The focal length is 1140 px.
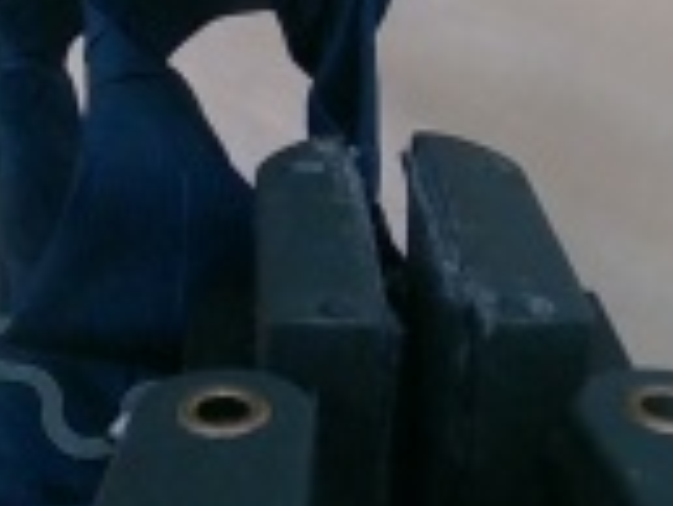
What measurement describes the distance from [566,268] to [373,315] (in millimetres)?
15

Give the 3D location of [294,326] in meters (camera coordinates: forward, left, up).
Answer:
(0.079, 0.003, -0.005)

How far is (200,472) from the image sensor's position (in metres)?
0.07

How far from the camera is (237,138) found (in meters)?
0.17

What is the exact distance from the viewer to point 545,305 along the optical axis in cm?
7.9

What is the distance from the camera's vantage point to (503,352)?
7.8 centimetres

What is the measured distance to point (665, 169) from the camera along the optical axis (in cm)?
16.4

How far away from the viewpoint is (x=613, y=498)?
68 millimetres

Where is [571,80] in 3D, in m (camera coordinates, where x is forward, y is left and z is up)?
(0.175, -0.036, 0.027)

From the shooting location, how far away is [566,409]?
0.08m

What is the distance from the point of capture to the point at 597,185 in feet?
0.54

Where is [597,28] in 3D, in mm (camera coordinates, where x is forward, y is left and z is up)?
(181, -42, 36)

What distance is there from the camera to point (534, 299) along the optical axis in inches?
3.11
